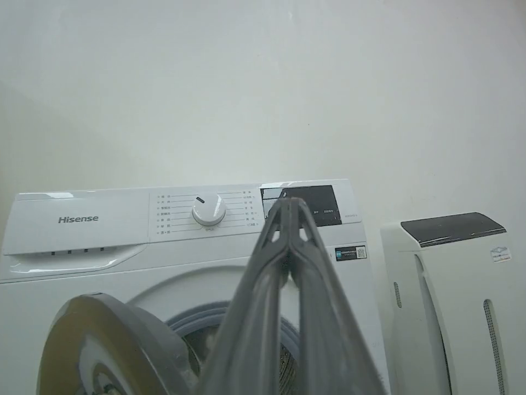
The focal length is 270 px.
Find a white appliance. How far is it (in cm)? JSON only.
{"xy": [463, 344], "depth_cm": 71.5}
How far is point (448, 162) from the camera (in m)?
1.153
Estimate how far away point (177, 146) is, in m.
0.942
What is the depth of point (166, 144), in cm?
93.7
